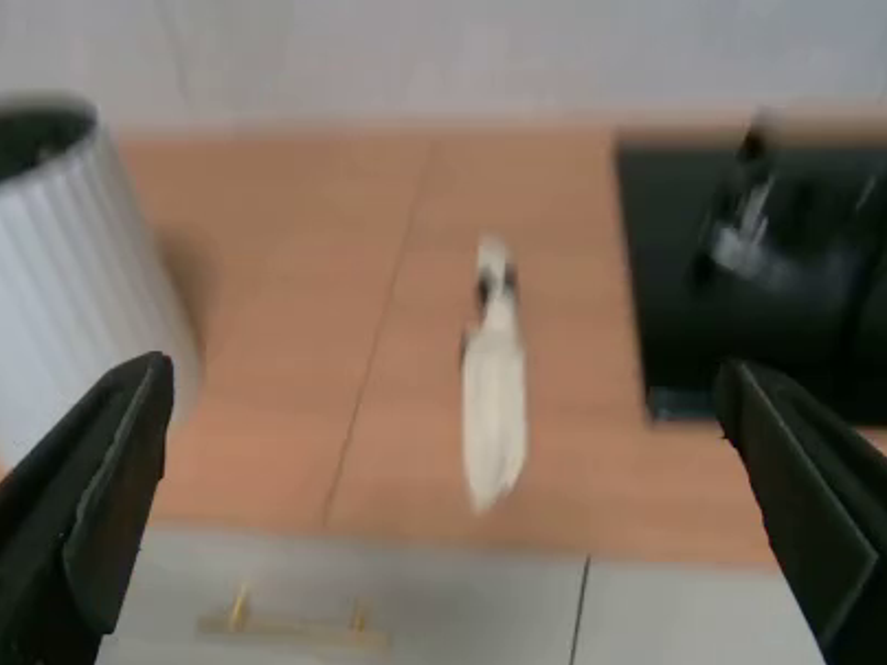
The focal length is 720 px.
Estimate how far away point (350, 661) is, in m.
0.66
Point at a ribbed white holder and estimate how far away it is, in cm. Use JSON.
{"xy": [14, 277], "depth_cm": 38.7}
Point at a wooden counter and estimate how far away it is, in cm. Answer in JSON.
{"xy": [288, 242], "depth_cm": 67.5}
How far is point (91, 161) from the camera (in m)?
0.41
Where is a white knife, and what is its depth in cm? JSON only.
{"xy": [495, 378], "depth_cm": 50.2}
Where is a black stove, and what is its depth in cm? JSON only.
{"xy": [885, 286], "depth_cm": 54.5}
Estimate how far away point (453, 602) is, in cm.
54.4
